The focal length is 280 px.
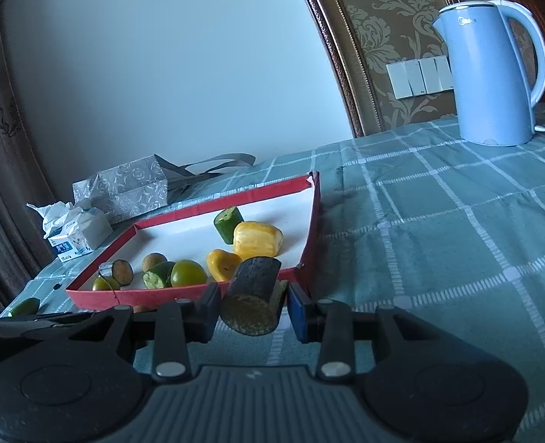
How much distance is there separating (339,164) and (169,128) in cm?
57.8

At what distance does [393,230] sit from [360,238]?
0.107 feet

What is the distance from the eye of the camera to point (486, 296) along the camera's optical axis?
143 mm

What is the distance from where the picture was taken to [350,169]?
1.398 feet

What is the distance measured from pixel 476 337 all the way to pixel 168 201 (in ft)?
1.853

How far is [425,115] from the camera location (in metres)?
0.595

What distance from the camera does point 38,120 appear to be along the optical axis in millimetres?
847

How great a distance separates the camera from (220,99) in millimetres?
739

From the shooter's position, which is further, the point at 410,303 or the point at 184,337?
the point at 410,303

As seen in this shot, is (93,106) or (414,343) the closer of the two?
(414,343)

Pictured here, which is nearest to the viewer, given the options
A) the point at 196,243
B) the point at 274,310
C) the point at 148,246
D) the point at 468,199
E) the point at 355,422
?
the point at 355,422

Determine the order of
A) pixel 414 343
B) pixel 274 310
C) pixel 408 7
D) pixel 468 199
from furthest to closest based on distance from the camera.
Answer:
1. pixel 408 7
2. pixel 468 199
3. pixel 274 310
4. pixel 414 343

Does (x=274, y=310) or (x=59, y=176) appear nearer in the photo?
(x=274, y=310)

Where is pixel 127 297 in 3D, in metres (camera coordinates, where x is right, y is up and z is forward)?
(-0.140, -0.074, 0.241)

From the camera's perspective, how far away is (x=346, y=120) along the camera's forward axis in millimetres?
705

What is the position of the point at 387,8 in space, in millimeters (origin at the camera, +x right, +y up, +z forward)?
(287, 505, 488)

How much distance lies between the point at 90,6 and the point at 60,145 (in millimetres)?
583

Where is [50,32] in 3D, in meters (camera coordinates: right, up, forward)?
(-0.869, 0.766, 0.660)

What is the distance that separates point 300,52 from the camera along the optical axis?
0.640 metres

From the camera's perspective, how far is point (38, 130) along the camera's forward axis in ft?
2.845

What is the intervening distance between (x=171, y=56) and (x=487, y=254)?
2.838ft

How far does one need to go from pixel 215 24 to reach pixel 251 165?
430 mm

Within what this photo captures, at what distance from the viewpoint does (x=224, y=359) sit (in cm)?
17.9
